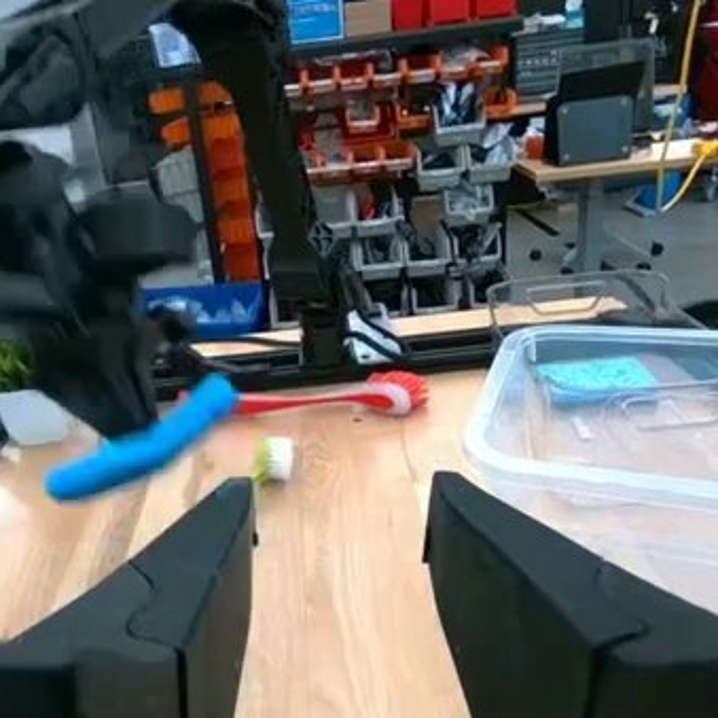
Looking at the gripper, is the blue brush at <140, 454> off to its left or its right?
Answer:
left
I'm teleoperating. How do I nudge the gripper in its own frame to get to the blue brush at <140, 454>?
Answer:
left 77 millimetres / down 101 millimetres / forward 221 millimetres
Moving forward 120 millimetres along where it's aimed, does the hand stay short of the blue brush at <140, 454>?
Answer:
yes
